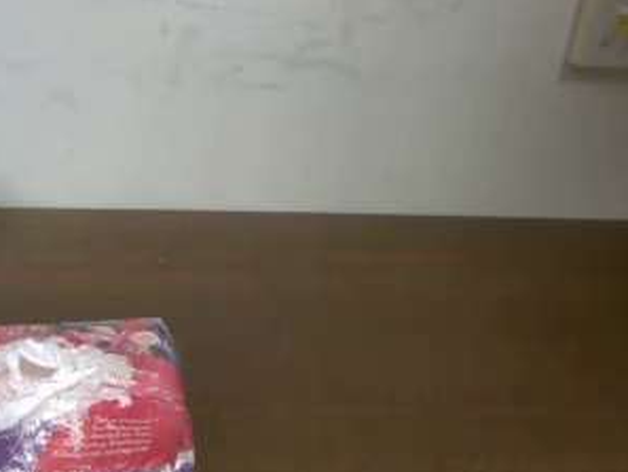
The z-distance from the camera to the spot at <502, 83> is sixty-three centimetres.
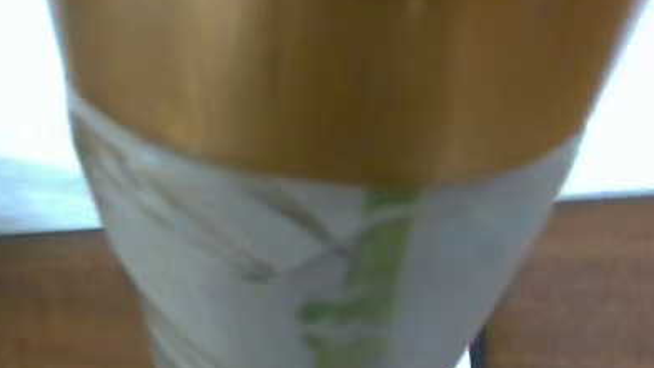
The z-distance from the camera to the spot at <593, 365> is twenty-five centimetres.
